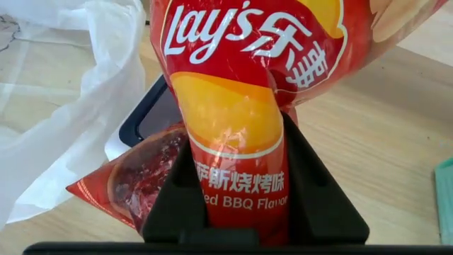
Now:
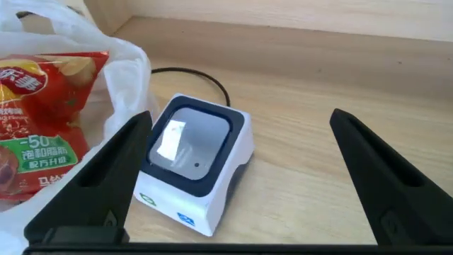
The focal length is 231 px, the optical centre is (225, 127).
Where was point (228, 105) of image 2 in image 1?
hidden
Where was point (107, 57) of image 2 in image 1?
out of view
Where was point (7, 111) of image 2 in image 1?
out of view
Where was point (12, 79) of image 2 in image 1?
out of view
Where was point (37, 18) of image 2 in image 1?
out of view
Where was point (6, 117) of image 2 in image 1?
out of view
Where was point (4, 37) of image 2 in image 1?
out of view
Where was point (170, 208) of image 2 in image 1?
hidden
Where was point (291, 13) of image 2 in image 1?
out of view
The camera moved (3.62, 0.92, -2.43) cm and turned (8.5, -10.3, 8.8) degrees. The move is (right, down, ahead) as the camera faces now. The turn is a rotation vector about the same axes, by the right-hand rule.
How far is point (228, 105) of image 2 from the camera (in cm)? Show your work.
Match in image 1: hidden, so can't triangulate
Depth ≈ 31.9 cm
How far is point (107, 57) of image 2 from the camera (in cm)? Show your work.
Match in image 1: out of view, so can't triangulate
Depth ≈ 30.0 cm
